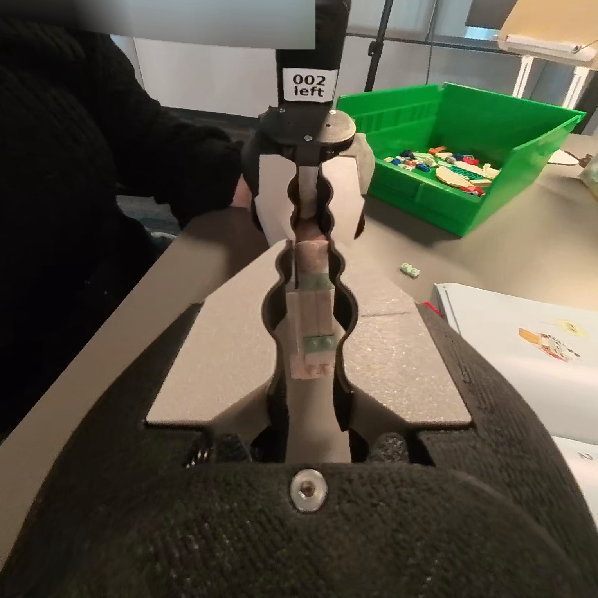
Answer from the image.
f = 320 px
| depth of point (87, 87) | 27.7 centimeters |
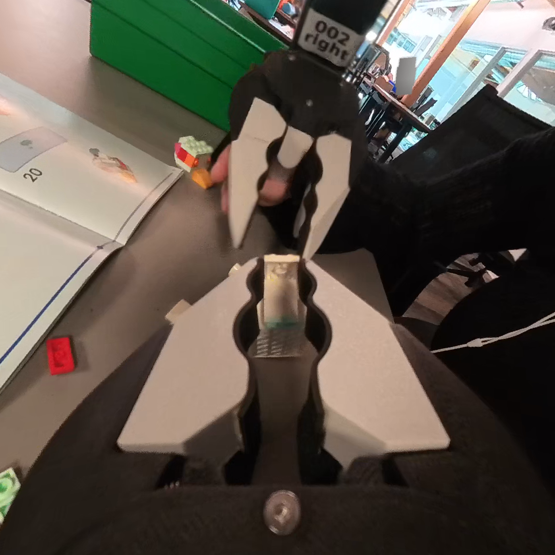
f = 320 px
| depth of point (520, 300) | 26.5 centimeters |
